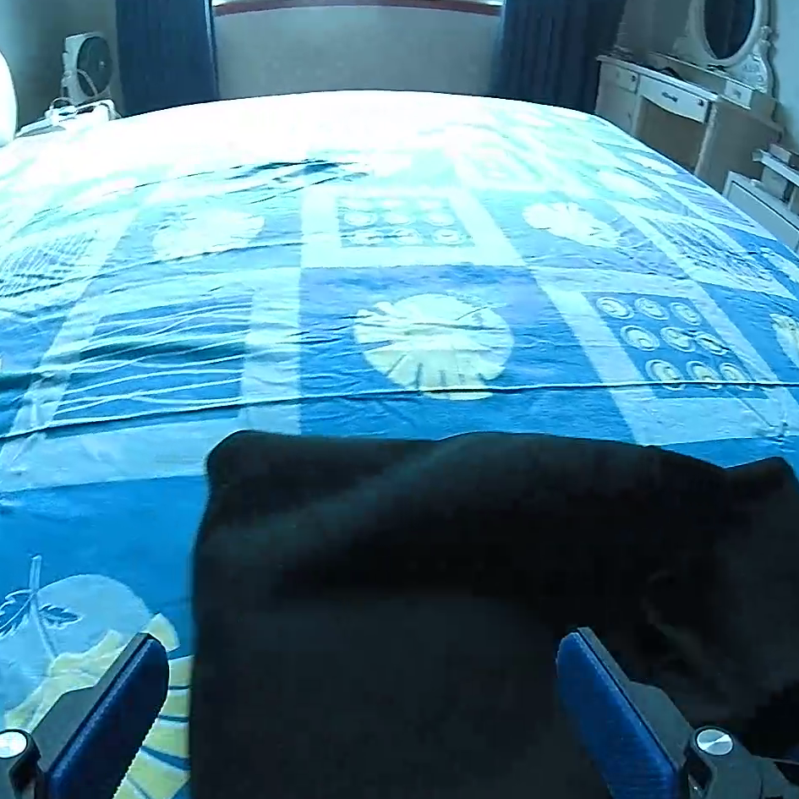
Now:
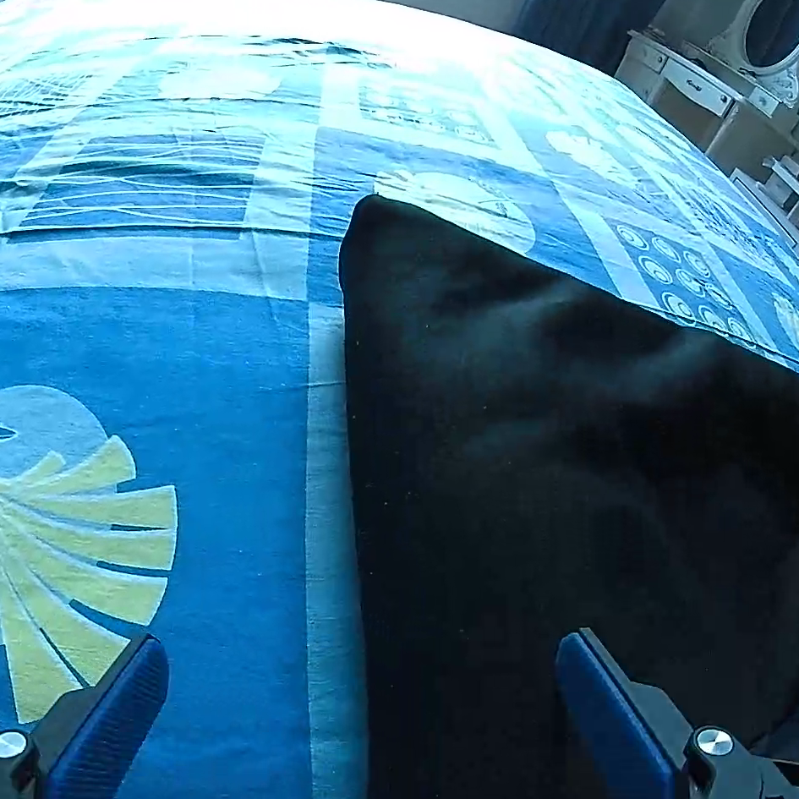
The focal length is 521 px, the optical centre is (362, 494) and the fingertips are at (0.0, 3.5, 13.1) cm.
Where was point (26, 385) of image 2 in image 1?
[82, 575]
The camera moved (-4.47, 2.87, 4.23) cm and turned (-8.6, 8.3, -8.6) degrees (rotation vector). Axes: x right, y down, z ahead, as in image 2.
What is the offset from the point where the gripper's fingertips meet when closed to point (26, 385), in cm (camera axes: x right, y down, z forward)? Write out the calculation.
Match in image 1: (82, 575)
Lens distortion: too large to triangulate
Depth ≈ 18.6 cm
Right of the camera ≈ -14.4 cm
Down from the camera ≈ -4.7 cm
From the fingertips = (right, down, depth) - fingertips = (-14.4, -4.7, 18.6) - (0.0, 3.5, 13.1) = (-14.4, -8.2, 5.5) cm
Between the fingers? no
